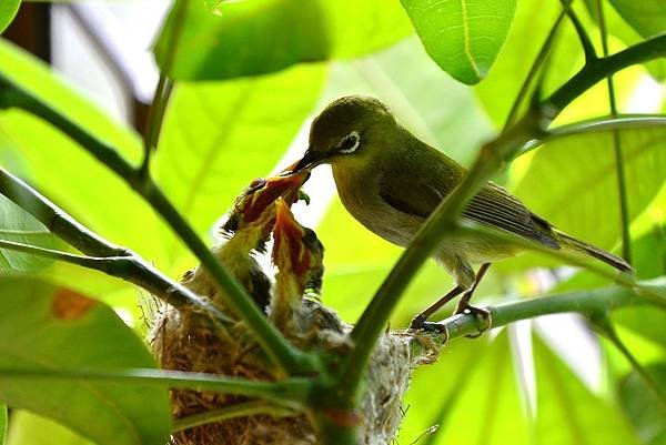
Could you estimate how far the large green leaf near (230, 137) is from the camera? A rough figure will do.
around 45 cm
